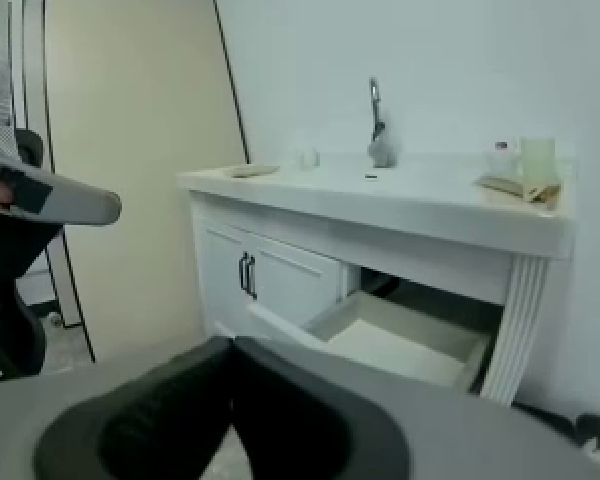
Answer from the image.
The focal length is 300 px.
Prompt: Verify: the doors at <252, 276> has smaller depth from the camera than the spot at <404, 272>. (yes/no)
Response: no

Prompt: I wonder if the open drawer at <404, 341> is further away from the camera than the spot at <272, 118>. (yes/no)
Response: no

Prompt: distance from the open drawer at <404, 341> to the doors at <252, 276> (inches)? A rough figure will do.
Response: Somewhere around 17 in.

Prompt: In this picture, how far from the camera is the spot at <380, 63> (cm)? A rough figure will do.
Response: I'd say 85 cm.

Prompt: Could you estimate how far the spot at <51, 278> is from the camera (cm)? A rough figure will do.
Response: About 132 cm.

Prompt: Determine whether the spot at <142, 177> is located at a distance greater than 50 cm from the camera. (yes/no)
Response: yes

